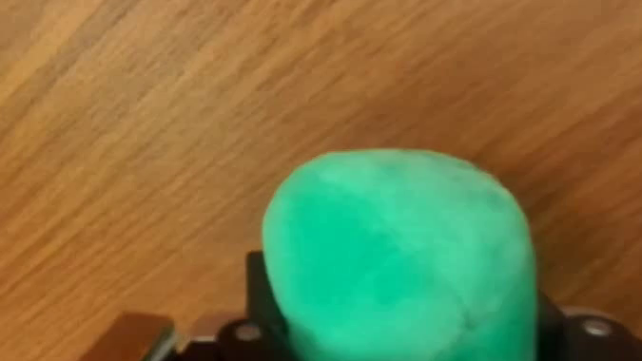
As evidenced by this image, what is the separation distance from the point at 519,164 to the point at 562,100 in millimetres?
18

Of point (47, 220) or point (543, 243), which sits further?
point (47, 220)

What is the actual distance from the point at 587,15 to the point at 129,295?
145 mm

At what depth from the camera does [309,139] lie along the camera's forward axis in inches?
7.48

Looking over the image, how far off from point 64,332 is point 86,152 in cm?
5.9

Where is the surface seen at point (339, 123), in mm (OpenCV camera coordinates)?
(4, -15, 188)

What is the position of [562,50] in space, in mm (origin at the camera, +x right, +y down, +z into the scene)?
(57, -31, 174)

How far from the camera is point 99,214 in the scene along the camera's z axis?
0.206m

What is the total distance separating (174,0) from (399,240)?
0.342ft

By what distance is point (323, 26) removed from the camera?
0.186 m

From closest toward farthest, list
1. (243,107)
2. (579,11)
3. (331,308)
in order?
(331,308)
(579,11)
(243,107)

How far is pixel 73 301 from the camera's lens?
0.212 meters

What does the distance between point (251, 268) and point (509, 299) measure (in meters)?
0.055

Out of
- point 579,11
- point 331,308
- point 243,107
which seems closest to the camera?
point 331,308

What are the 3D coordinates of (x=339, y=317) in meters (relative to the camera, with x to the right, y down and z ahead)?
(0.003, 0.025, 0.127)

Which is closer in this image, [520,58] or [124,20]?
[520,58]

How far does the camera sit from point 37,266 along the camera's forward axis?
213 millimetres

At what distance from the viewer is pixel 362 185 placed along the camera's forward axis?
0.451ft

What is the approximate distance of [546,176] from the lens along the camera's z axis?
17.9 centimetres

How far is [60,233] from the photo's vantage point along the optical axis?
210 millimetres

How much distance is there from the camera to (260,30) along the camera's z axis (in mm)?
189

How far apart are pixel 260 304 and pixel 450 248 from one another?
0.126 ft

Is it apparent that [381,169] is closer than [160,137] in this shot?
Yes
